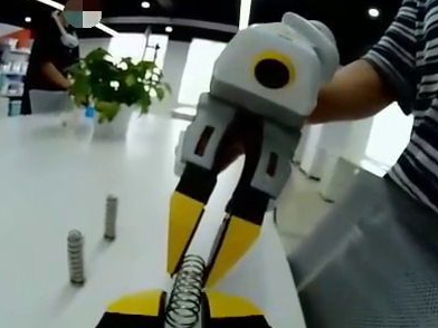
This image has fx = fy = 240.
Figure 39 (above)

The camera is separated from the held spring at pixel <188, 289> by 4 inches.
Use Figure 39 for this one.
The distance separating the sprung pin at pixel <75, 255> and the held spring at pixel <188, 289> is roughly 4 inches.
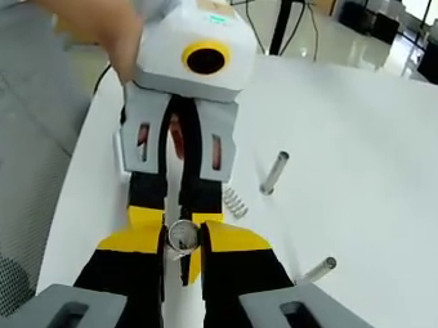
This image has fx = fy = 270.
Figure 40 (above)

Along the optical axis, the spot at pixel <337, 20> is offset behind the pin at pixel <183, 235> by 161 inches.
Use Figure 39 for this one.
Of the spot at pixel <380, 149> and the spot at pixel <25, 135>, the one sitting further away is the spot at pixel <380, 149>.
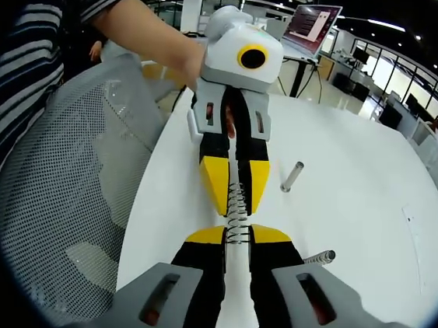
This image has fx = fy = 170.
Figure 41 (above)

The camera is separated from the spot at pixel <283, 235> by 3 inches.
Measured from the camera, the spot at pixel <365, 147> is 14 inches away.
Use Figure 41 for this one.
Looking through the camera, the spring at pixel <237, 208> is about 5 inches away.
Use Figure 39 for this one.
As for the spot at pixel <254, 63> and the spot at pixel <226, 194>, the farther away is the spot at pixel <226, 194>.
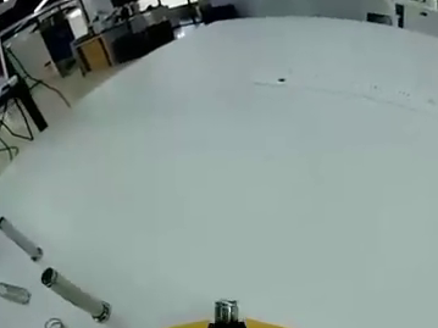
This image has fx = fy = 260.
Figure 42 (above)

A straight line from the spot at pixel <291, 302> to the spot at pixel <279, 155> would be 5 inches long.
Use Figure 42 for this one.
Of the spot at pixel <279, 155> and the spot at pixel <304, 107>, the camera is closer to the spot at pixel <279, 155>.
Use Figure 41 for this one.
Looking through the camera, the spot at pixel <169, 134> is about 12 inches away.
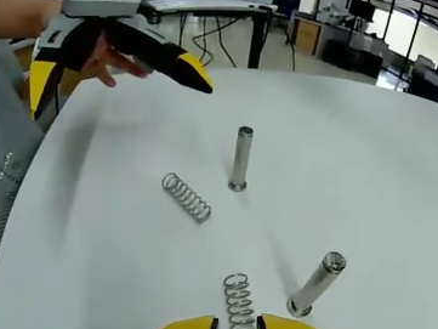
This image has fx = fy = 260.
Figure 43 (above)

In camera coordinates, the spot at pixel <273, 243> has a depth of 7 inches.
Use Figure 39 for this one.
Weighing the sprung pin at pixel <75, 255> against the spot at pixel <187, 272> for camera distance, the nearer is the spot at pixel <187, 272>.
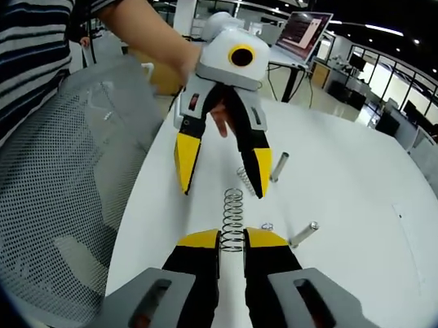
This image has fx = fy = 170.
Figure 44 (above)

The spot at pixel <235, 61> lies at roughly 6 inches from the camera.
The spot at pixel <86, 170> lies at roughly 8 inches from the camera.
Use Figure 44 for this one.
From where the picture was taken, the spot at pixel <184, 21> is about 148 inches away.
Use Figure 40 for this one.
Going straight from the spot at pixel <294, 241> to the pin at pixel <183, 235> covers 7 inches.
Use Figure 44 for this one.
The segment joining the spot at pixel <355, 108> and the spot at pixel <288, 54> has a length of 197 inches.
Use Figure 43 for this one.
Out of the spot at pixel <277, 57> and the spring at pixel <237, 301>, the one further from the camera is the spot at pixel <277, 57>.
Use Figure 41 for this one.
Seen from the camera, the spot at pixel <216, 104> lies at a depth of 6 inches.
